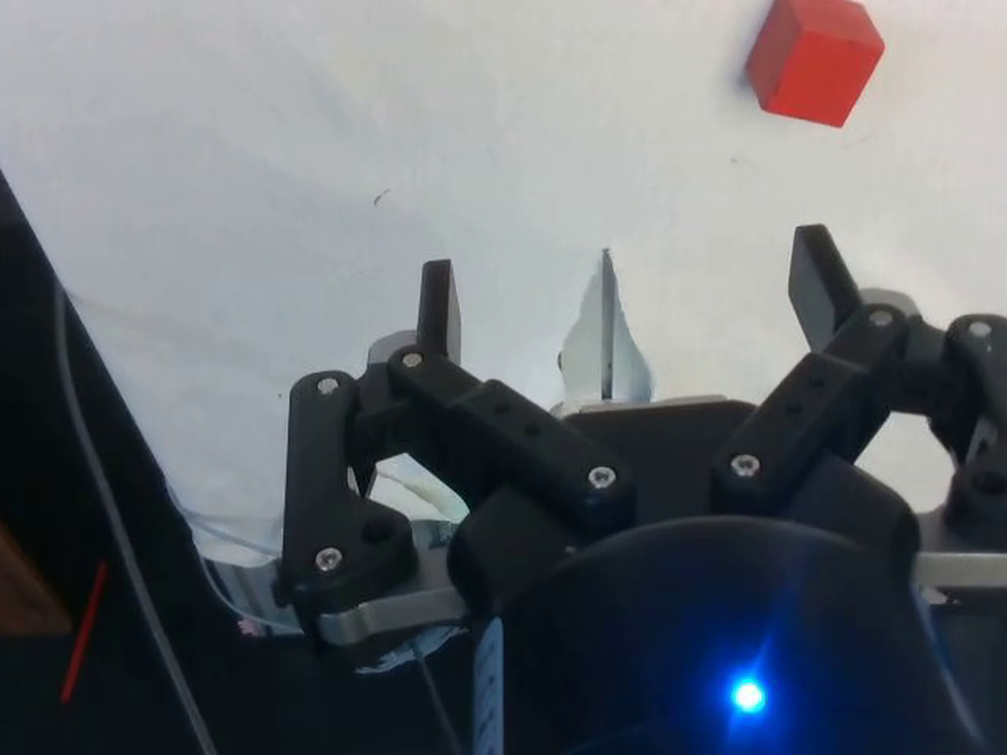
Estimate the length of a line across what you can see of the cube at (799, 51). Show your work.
Actual span: about 6.7 cm
Edge pixels: (759, 33), (868, 83)
Apparent span = sqrt((868 - 759)^2 + (83 - 33)^2) = 120 px
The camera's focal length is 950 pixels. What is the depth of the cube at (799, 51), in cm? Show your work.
Depth = focal length * actual span / apparent span = 950 * 6.7 / 120 = 53.0 cm
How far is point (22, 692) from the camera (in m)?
1.041
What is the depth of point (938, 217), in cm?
63.9
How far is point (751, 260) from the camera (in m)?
0.665
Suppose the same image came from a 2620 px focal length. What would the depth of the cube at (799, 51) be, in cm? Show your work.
Depth = focal length * actual span / apparent span = 2620 * 6.7 / 120 = 146.3 cm
